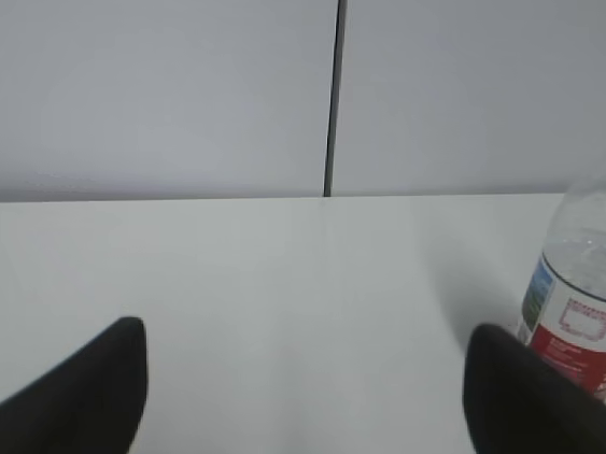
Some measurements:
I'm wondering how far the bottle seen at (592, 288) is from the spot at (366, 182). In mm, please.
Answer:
Approx. 327 millimetres.
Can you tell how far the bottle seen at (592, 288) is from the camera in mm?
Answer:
Approx. 266 millimetres.
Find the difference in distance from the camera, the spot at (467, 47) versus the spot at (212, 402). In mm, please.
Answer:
Approx. 156 millimetres.
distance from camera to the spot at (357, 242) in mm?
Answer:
Approx. 493 millimetres.
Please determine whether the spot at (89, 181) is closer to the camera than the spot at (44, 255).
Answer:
No.
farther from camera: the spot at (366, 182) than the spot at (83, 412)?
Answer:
Yes.
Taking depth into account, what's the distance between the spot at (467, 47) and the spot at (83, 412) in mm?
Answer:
Approx. 491 millimetres.
